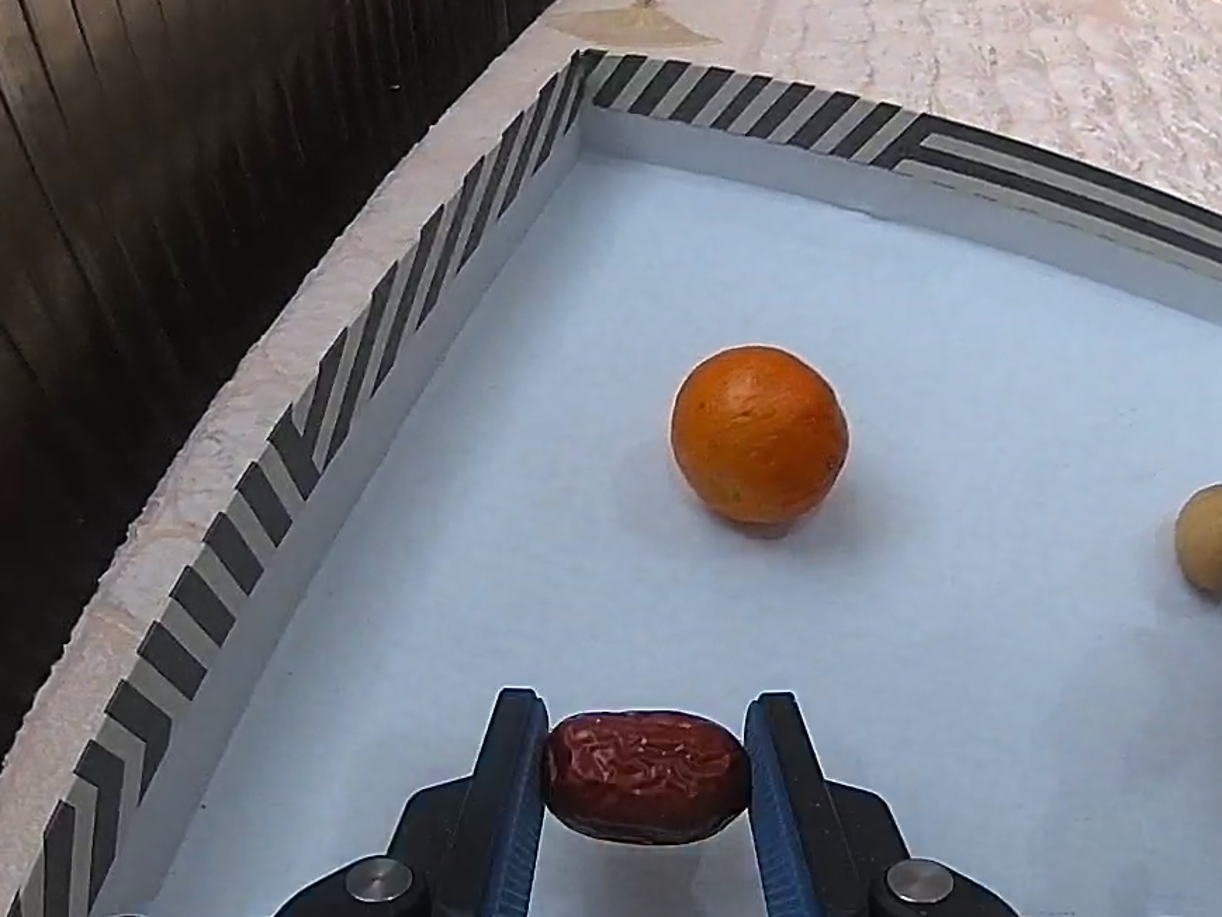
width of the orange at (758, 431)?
Width-wise, the orange at (758, 431) comes in at 3.1 centimetres.
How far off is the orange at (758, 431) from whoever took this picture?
The distance between the lens and the orange at (758, 431) is 15.1 centimetres.
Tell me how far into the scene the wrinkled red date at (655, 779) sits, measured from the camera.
The camera sees the wrinkled red date at (655, 779) at a depth of 10.8 centimetres.
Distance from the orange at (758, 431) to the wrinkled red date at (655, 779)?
From the wrinkled red date at (655, 779) to the orange at (758, 431) it is 6.8 centimetres.
